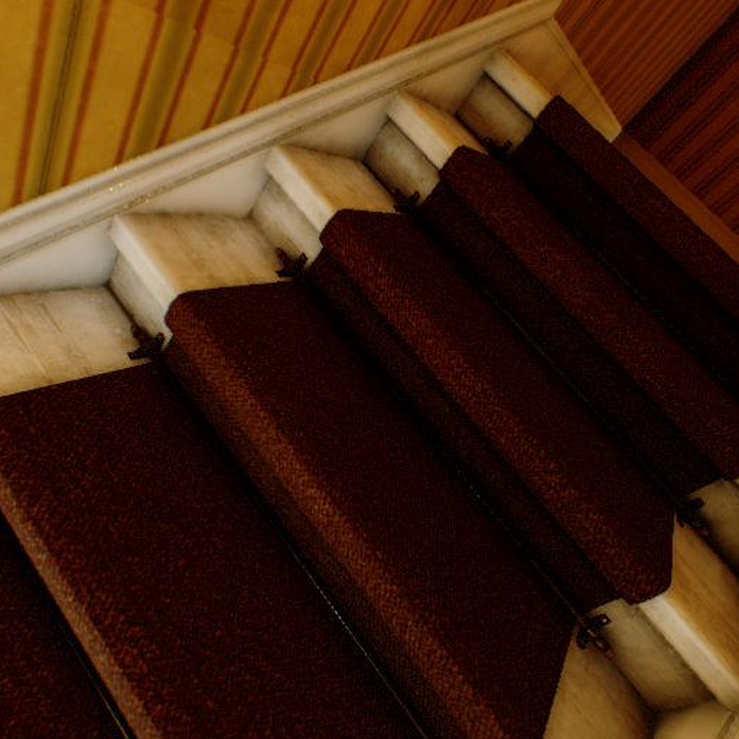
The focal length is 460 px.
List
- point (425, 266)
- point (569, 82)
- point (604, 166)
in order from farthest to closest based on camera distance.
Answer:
point (569, 82)
point (604, 166)
point (425, 266)

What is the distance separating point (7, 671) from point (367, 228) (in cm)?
112

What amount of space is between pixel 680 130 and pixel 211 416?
11.3 ft

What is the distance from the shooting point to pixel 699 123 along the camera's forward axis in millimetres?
2872

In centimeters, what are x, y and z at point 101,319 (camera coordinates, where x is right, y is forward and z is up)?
(-63, 112, 12)

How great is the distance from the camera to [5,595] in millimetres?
886

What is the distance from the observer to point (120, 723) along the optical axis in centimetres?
85

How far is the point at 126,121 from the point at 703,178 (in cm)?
339

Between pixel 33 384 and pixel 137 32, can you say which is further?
pixel 33 384

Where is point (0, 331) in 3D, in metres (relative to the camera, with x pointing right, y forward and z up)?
(-0.75, 0.97, 0.08)

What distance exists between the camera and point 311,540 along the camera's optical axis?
98cm

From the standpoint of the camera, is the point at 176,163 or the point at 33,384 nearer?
the point at 33,384

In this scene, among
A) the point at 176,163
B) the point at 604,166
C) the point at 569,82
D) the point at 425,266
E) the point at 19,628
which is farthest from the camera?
the point at 569,82

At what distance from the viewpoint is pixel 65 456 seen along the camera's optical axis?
0.87 metres

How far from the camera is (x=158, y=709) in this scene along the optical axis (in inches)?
28.2

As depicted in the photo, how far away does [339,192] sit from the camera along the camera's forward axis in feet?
3.98

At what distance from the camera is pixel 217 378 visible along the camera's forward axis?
0.96m

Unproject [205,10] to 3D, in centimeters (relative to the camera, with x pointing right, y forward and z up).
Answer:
(-28, 83, 63)

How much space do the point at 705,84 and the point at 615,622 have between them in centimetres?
332

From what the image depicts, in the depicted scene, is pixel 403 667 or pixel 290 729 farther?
pixel 403 667

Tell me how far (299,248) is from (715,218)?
9.91 ft

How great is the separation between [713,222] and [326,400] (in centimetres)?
319

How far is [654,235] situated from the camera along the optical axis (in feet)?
4.32
